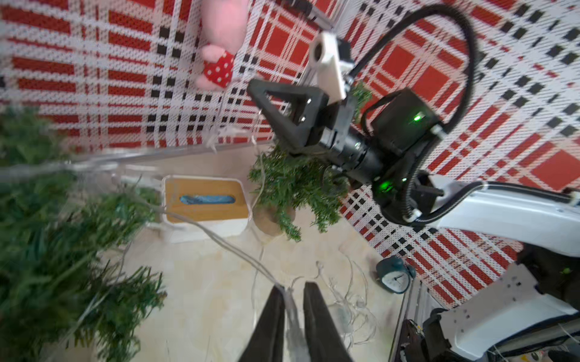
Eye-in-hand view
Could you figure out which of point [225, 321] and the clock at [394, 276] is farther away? The clock at [394, 276] sits farther back.
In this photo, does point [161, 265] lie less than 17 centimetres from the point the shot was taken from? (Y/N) N.
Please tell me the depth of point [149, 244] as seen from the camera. I'd estimate 38.9 centimetres.
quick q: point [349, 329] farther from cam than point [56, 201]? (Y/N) Y.
